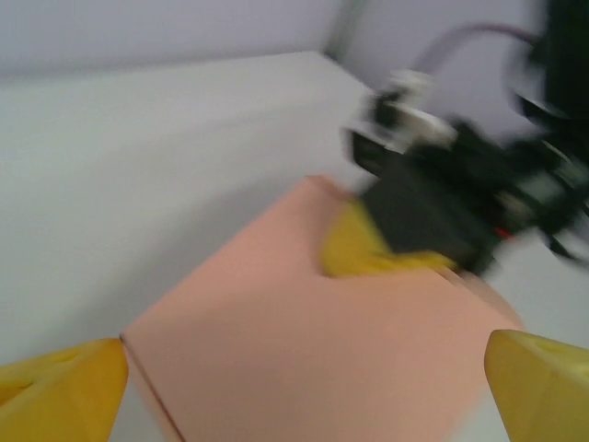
### How far into the scene is the surface at x=524, y=392, counting from the camera? Tell me briefly.
The surface at x=524, y=392 sits about 7.8 cm away.

### How far is the surface at x=319, y=284 from the surface at x=289, y=86? Tell me briefly.
My estimate is 46.7 cm.

### Estimate how far the surface at x=524, y=392 lies from the surface at x=248, y=351 in the physical scene. Tell me briefly.
That's roughly 15.4 cm.

